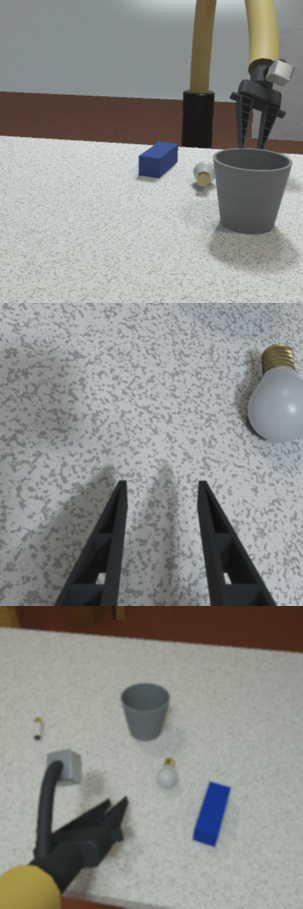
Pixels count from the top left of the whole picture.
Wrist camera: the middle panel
Q1. If the gripper moves 12 cm in the direction it points, is it still short of the bulb at (281,398), or not? Write 1 for yes and 0 for no.
A1. 0

Q2. What's the horizontal offset of the bulb at (281,398) from the tool tip in this view, in cm?
A2. right 5.4

Q3. Looking at the wrist camera feed, what's the up/down separation between the bulb at (281,398) and the gripper's pointing line, in cm?
A3. up 1.4

